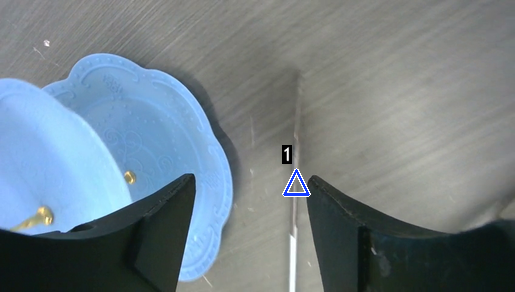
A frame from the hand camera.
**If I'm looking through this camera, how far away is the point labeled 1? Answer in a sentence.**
The estimated depth of the point labeled 1 from the camera is 25.4 centimeters.

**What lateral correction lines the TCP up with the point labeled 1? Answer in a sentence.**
The left/right gap between the gripper fingers and the point labeled 1 measures 4.3 centimeters right.

